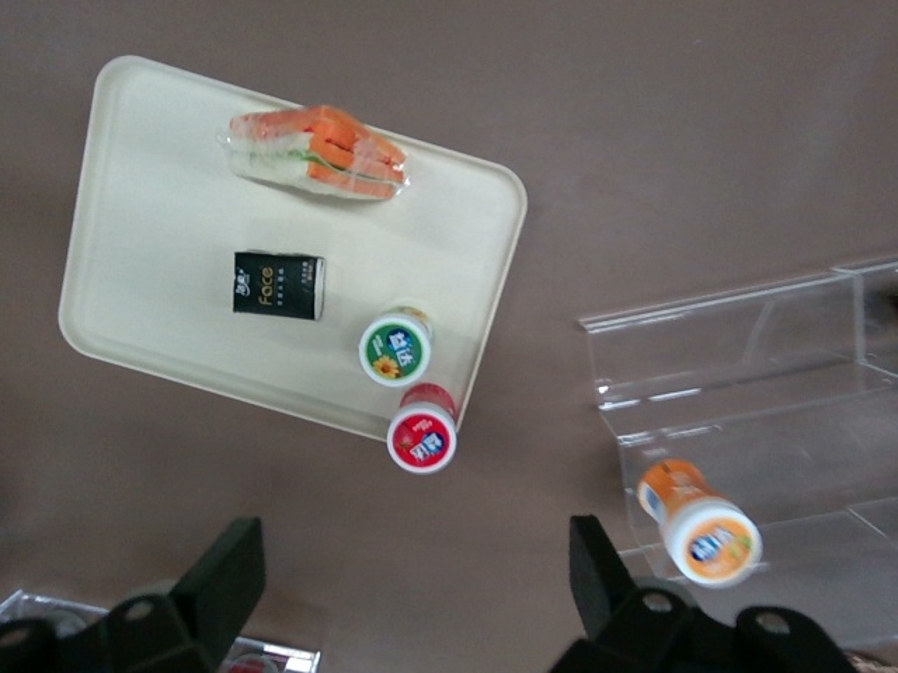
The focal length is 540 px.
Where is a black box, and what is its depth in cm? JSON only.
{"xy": [279, 283], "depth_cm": 45.9}
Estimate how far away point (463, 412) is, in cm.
50.8
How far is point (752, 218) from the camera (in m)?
0.47
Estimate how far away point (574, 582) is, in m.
0.13
